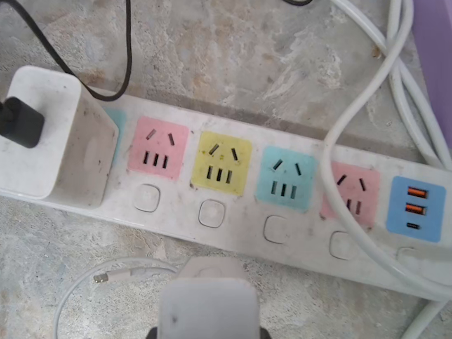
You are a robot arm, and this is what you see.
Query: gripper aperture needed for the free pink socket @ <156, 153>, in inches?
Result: 1.4 in
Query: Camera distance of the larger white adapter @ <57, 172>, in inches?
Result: 4.7 in
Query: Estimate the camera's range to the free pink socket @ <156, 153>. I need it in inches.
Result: 7.1 in
